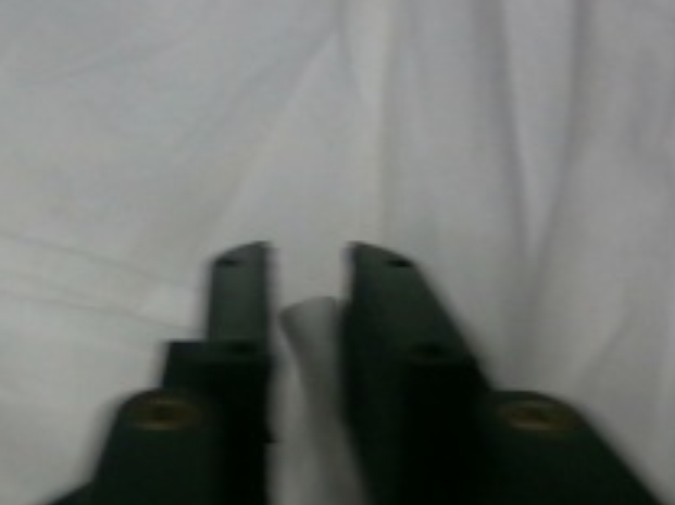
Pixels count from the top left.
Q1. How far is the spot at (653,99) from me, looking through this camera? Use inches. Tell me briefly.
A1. In camera coordinates, the spot at (653,99) has a depth of 7 inches.

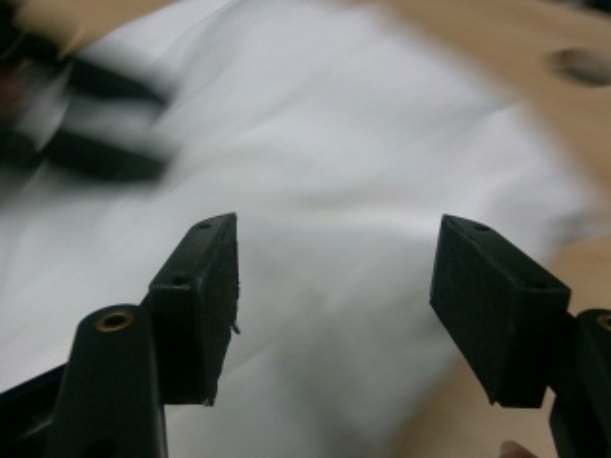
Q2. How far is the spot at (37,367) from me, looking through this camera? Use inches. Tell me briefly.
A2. In camera coordinates, the spot at (37,367) has a depth of 7 inches.

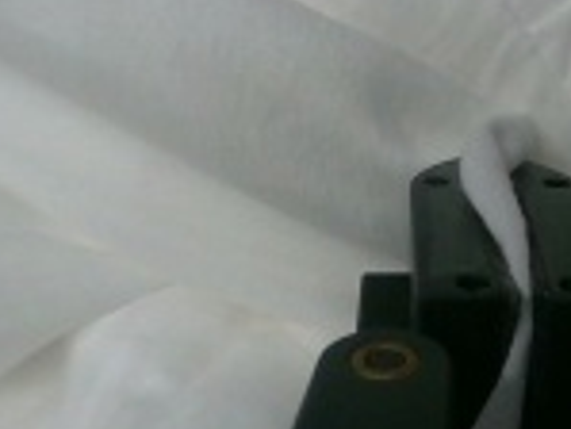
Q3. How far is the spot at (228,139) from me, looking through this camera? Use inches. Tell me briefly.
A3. In camera coordinates, the spot at (228,139) has a depth of 6 inches.

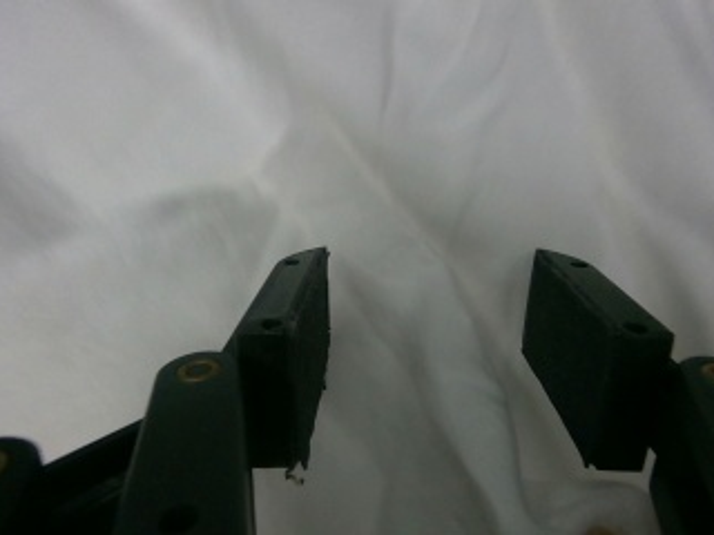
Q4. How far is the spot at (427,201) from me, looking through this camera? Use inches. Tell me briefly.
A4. In camera coordinates, the spot at (427,201) has a depth of 6 inches.

